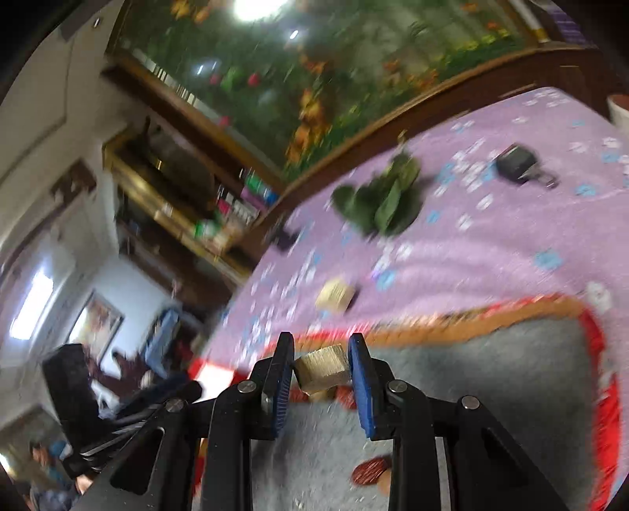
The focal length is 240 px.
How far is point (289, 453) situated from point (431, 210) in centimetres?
33.3

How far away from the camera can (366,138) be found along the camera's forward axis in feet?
3.531

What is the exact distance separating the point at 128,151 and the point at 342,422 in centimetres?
287.8

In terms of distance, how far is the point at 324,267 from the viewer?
409 mm

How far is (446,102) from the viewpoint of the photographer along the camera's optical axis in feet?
2.501

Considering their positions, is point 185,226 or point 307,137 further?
point 185,226

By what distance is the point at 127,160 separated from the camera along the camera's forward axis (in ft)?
5.503

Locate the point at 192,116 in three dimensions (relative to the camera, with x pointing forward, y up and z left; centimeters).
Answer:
(120.2, 109.8, 83.6)

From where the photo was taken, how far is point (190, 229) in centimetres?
211.7

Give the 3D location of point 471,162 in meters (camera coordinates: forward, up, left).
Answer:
(0.272, 0.172, -0.228)

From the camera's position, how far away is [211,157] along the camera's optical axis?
1504 mm

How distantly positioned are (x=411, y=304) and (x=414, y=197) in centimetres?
17.8

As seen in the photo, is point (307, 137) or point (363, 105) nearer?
point (363, 105)

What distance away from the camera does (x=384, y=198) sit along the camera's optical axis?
12.51 inches

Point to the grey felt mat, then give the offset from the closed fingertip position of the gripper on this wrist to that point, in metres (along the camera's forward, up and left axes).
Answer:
[491, 393], offset (-0.016, -0.037, -0.112)

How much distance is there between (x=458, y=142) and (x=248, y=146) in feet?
4.772

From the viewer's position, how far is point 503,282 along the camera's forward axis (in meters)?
0.154

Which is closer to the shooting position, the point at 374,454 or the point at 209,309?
the point at 374,454
